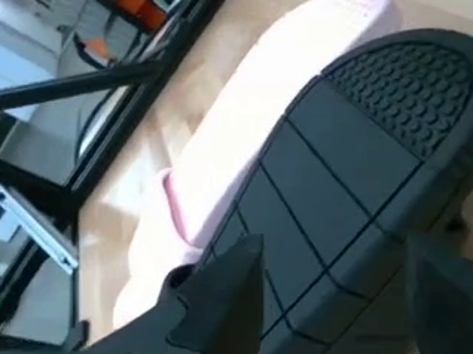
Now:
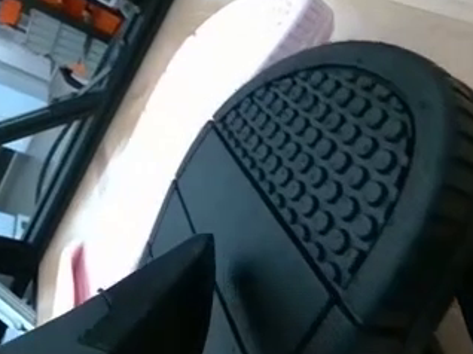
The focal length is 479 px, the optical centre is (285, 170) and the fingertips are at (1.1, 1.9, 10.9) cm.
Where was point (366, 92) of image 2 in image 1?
[447, 57]
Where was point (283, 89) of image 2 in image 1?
[382, 55]
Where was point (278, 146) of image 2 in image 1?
[380, 88]
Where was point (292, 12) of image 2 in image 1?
[374, 8]
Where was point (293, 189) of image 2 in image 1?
[393, 111]
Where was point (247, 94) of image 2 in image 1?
[352, 57]
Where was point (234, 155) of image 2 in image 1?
[343, 95]
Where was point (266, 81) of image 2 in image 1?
[369, 49]
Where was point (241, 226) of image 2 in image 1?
[350, 137]
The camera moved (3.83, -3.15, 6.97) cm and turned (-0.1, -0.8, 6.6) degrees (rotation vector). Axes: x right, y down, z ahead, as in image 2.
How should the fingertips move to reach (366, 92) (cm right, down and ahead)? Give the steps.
In image 1: (447, 57)
Lens distortion: small
Corrected for the turn = (447, 57) rotated by (0.1, 0.8, -6.6) degrees = (440, 37)
Parallax in x = 440 - 366 = 74 px
Pixels from centre = 440 - 285 = 155 px
Depth = (focal length × move right - pixels from centre × move ahead) / parallax = (479 × 3.83 - 155 × 6.97) / 74 = (1834.57 - 1080.35) / 74 = 754.22 / 74 = 10.2 cm
Right of the camera = (x - centre x) × depth / focal length = (366 - 285) × 10.2 / 479 = 1.7 cm
Down from the camera = (y - centre y) × depth / focal length = (92 - 170) × 10.2 / 479 = -1.7 cm
Offset = (right, down, depth) - fingertips = (1.7, -1.7, 10.2) - (1.1, 1.9, 10.9) = (0.6, -3.6, -0.7) cm
Would the fingertips close on that exact spot? no
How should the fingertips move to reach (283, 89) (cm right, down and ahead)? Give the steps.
In image 1: (382, 55)
Lens distortion: small
Corrected for the turn = (382, 55) rotated by (0.1, 0.8, -6.6) degrees = (375, 43)
Parallax in x = 375 - 283 = 92 px
Pixels from centre = 375 - 285 = 90 px
Depth = (focal length × move right - pixels from centre × move ahead) / parallax = (479 × 3.83 - 90 × 6.97) / 92 = (1834.57 - 627.3) / 92 = 1207.27 / 92 = 13.1 cm
Right of the camera = (x - centre x) × depth / focal length = (283 - 285) × 13.1 / 479 = -0.1 cm
Down from the camera = (y - centre y) × depth / focal length = (89 - 170) × 13.1 / 479 = -2.2 cm
Offset = (right, down, depth) - fingertips = (-0.1, -2.2, 13.1) - (1.1, 1.9, 10.9) = (-1.2, -4.1, 2.2) cm
Would the fingertips close on that exact spot? no
